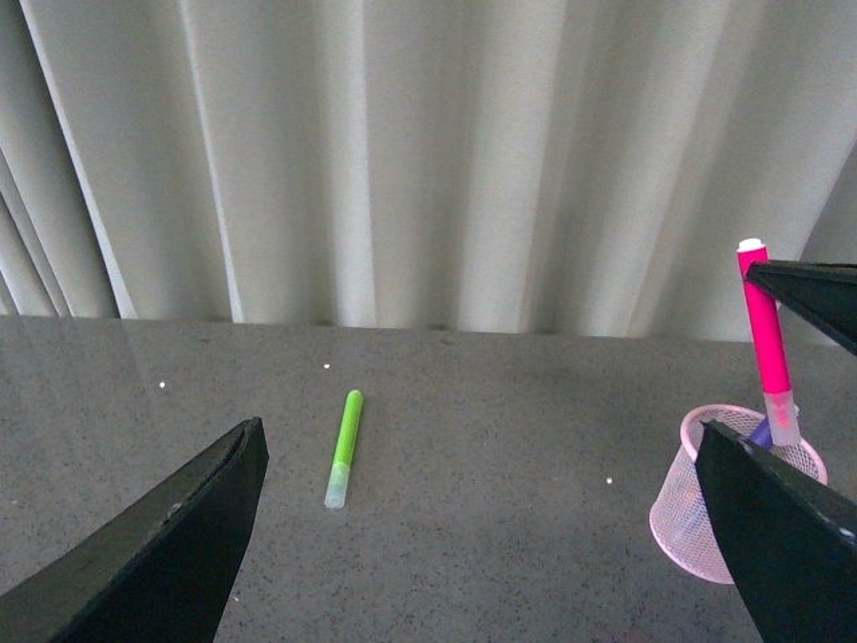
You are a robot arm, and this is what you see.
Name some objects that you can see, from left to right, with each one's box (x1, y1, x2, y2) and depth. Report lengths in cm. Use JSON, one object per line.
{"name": "white curtain", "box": [0, 0, 857, 339], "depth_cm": 58.2}
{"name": "green marker", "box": [324, 390, 363, 509], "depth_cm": 43.1}

